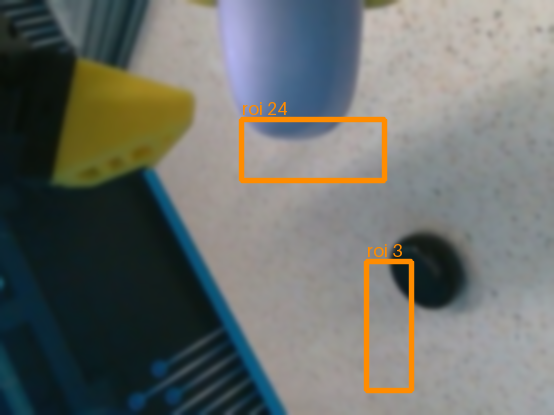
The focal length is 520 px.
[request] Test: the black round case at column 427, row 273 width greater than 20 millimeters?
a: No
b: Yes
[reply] b
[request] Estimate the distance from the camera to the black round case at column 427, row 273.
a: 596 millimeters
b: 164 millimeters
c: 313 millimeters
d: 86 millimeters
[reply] c
